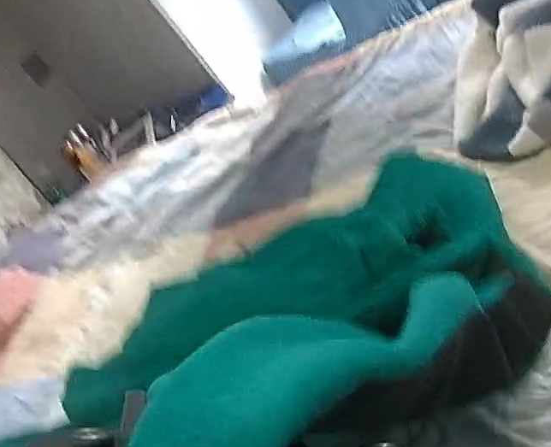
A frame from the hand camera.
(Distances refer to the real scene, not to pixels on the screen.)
As the crow flies, the spot at (75,114) to the spot at (197,153) is 89.9 cm.
Of the two, the spot at (197,153) and the spot at (499,403), the farther is the spot at (197,153).
The spot at (174,203) has a depth from the camera of 108.7 cm.
A straight line from the spot at (174,203) to the spot at (266,103) would be 25.4 cm long.
Out of the spot at (266,103) and the spot at (75,114), the one further from the camera is the spot at (75,114).
